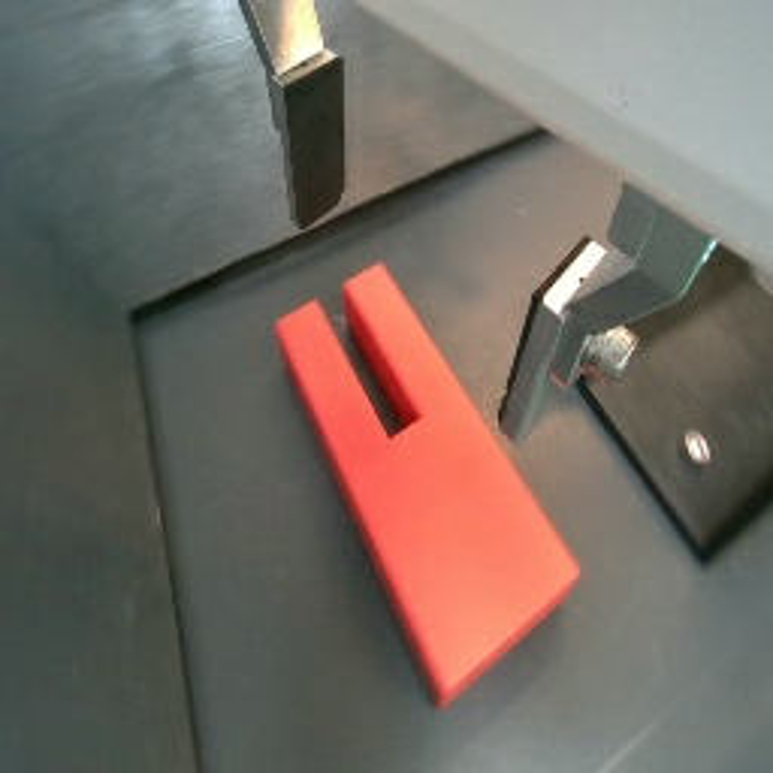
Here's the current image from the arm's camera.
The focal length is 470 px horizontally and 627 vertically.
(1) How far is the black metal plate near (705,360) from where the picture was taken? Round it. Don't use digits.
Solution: nine inches
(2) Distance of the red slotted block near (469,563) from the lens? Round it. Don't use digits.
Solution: seven inches
